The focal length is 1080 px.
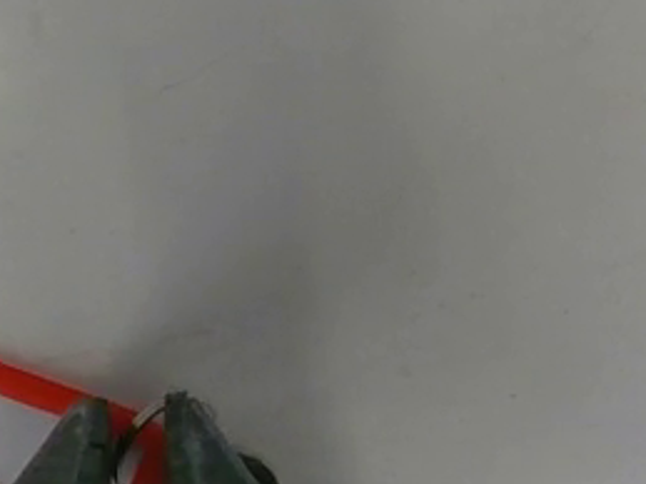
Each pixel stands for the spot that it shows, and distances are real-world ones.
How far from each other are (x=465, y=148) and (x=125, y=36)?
5.0cm

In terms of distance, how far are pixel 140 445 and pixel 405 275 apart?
0.148 feet

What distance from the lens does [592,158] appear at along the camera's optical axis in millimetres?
161

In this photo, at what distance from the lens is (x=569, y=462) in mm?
171

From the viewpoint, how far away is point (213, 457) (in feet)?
0.384

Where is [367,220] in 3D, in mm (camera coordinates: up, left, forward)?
(3, -6, 155)

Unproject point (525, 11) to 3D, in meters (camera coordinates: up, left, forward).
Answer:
(0.031, -0.026, 0.154)

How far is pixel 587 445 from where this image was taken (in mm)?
171

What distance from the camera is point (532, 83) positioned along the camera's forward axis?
156 mm

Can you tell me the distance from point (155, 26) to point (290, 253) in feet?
0.120

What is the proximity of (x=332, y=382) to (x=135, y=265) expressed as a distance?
3.4cm

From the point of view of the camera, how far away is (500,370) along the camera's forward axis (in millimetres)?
165

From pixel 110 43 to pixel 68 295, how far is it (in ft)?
0.114

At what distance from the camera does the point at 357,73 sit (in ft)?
0.492

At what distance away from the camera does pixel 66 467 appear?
110 mm

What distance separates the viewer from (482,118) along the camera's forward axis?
0.156 meters

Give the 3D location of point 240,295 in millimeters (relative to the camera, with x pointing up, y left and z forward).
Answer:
(-8, 12, 152)
